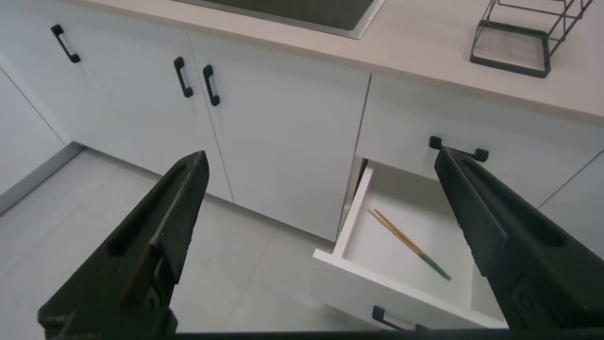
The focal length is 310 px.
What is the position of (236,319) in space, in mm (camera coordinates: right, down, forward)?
(-180, 439, 928)

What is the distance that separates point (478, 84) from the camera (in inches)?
18.02

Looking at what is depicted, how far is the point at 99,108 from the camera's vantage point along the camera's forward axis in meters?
0.948

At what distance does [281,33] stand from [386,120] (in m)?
0.239

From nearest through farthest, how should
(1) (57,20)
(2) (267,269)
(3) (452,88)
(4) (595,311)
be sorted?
1. (4) (595,311)
2. (3) (452,88)
3. (1) (57,20)
4. (2) (267,269)

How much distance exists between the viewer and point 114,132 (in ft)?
3.359

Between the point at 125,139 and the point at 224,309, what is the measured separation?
625 mm

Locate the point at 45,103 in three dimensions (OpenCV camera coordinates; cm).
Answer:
(-85.4, -23.0, 107.0)

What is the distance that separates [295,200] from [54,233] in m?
0.869

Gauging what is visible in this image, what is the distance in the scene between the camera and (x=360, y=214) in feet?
2.503

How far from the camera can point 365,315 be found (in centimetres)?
61.4

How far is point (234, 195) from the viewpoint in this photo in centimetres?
101.8

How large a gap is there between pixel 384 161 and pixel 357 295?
26.6 centimetres

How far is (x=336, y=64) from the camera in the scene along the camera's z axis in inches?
20.60

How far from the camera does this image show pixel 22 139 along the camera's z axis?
1.087 metres

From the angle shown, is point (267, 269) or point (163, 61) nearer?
point (163, 61)

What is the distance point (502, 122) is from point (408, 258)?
35.3 cm

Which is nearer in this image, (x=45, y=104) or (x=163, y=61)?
(x=163, y=61)

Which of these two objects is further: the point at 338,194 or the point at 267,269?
the point at 267,269

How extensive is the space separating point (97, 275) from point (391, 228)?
2.382ft

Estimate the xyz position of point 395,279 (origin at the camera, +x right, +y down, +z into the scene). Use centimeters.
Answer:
(21.0, 23.0, 66.7)

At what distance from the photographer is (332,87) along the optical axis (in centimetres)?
56.1

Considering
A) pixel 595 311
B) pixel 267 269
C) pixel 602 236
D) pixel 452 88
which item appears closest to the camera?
pixel 595 311
